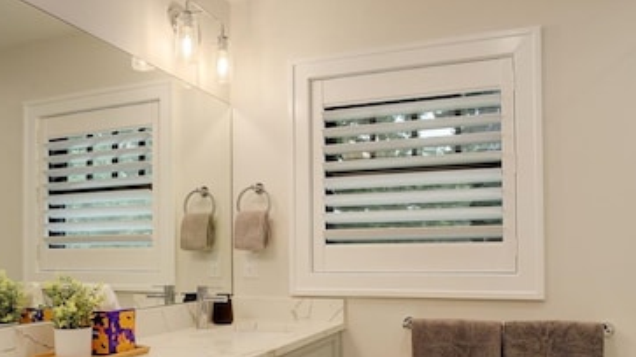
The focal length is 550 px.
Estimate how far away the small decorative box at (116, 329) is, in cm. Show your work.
Endpoints: (114, 309), (114, 354)
Actual size: about 13.9 cm
Size in the image = 354 - 309 = 45 px
Distance from the camera = focal length * actual size / size in the image = 550 * 13.9 / 45 = 169.9 cm
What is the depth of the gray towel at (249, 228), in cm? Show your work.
Endpoints: (251, 210), (251, 252)
Actual size: about 19.5 cm
Size in the image = 252 - 210 = 42 px
Distance from the camera = focal length * actual size / size in the image = 550 * 19.5 / 42 = 255.4 cm
